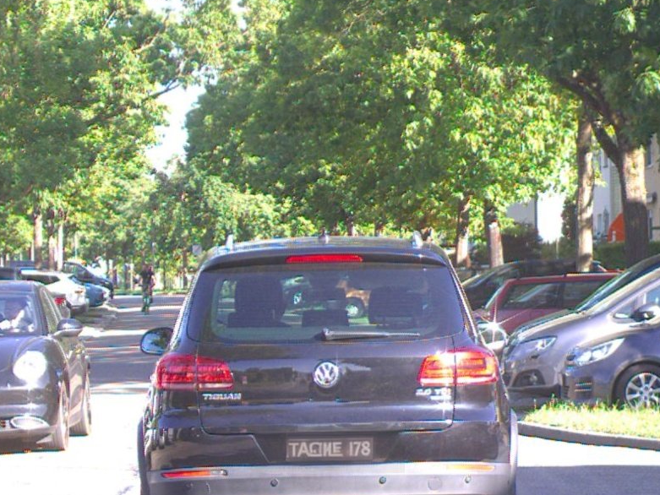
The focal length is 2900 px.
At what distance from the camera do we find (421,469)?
42.5 ft

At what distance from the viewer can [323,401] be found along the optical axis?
13017 mm

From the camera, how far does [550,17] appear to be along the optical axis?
37.9 meters

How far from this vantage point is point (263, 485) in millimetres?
12987

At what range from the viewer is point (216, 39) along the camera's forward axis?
75093 millimetres

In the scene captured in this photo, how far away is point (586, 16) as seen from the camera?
3662 centimetres

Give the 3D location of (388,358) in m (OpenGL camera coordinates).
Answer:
(0.26, -0.50, -13.09)

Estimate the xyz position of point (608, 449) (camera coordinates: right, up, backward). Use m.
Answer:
(2.42, -1.75, -25.08)

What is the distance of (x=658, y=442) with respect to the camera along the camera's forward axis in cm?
2591

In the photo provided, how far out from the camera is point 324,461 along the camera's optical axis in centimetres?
1304

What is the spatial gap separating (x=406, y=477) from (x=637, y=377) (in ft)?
57.4

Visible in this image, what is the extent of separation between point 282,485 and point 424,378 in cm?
80

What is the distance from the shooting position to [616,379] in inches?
1199

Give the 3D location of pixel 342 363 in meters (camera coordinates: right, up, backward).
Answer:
(0.06, -0.52, -13.08)
